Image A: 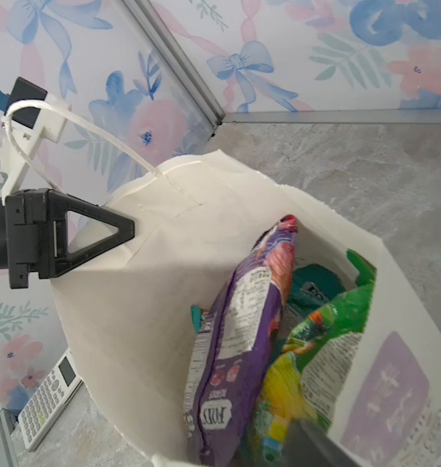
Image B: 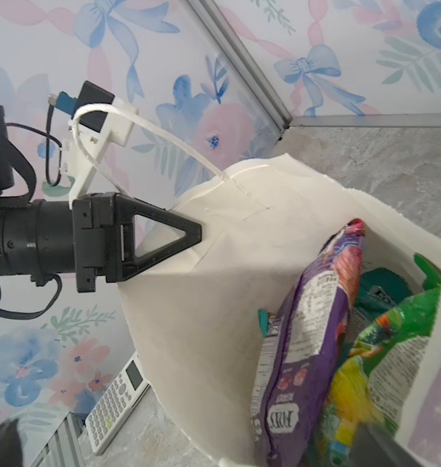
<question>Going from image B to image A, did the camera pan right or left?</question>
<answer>Right.</answer>
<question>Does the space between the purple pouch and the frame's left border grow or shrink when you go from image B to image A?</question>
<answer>Shrink.</answer>
